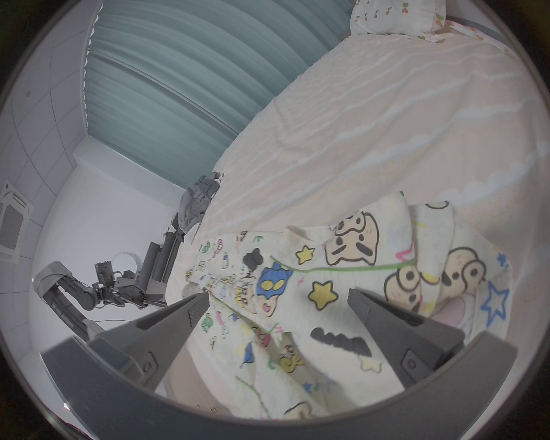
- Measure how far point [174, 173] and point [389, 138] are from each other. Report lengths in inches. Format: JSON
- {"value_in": 106.6}
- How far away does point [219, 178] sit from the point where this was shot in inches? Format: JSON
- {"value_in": 32.1}
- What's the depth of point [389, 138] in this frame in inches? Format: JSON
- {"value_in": 5.2}
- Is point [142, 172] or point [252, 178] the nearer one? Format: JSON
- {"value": "point [252, 178]"}
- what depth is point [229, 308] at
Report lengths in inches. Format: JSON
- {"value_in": 8.4}
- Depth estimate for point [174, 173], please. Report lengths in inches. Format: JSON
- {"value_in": 81.4}
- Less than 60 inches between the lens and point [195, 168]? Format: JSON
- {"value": false}
